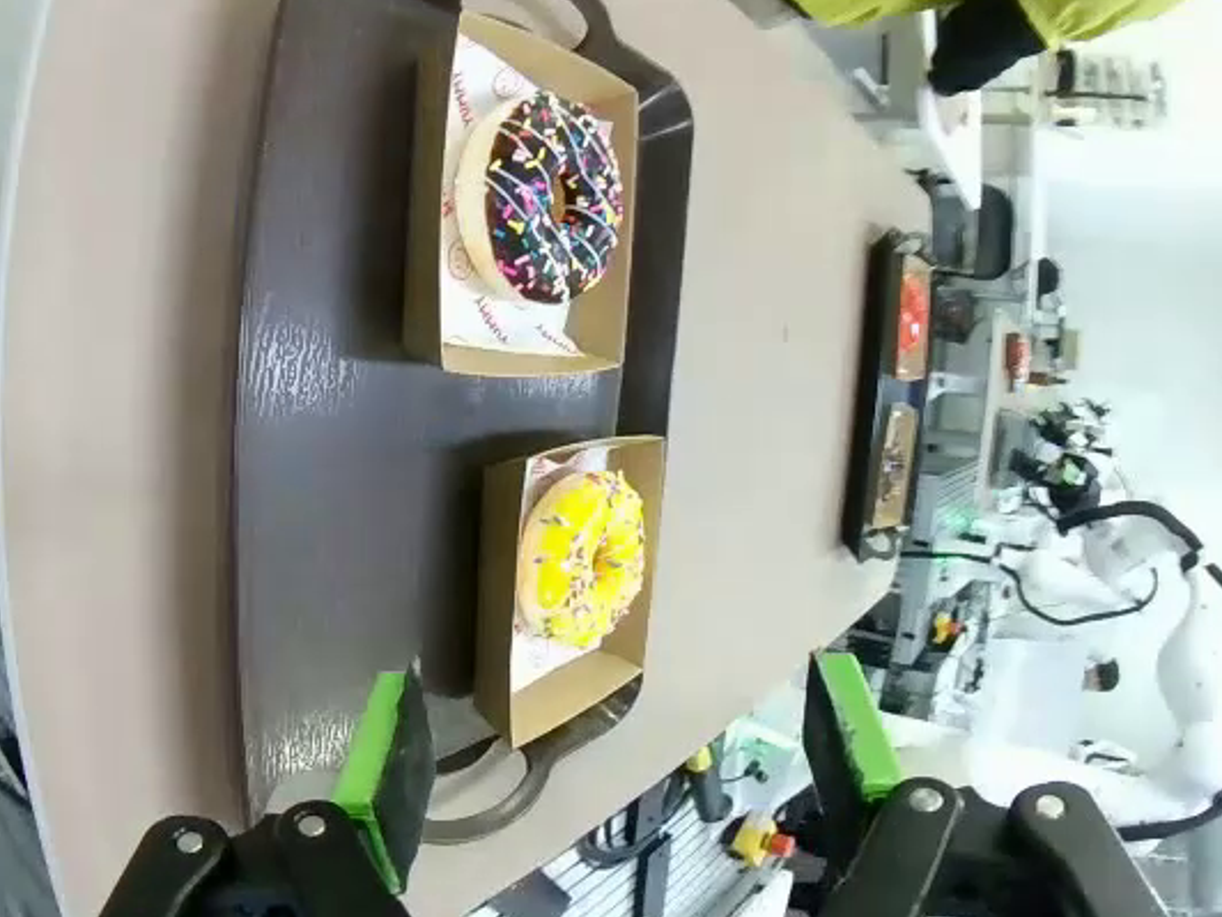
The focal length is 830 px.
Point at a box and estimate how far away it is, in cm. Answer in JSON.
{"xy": [527, 713], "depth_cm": 41.0}
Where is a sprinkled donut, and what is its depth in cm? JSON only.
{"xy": [538, 164], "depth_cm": 34.5}
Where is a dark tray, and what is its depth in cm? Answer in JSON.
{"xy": [364, 444], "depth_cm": 33.2}
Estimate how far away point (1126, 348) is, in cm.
401.7
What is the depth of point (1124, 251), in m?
3.91
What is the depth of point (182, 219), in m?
0.25
